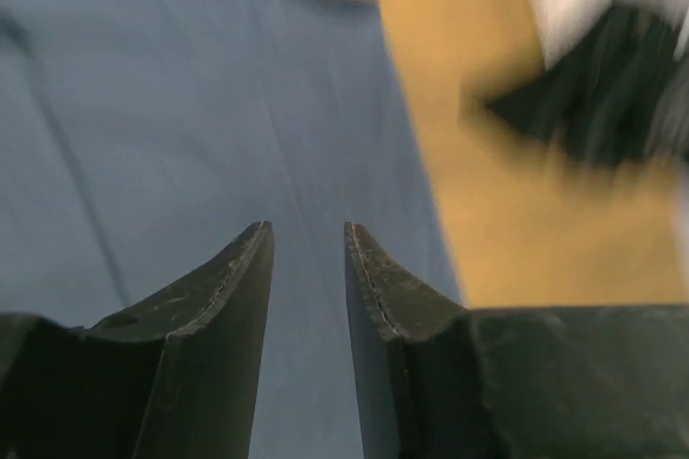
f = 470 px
the blue cloth seen at (163, 96) lateral offset from the gripper axis (inches; positive means right) = -4.2
remaining TCP advance to the blue cloth seen at (163, 96) (inches) = 6.6
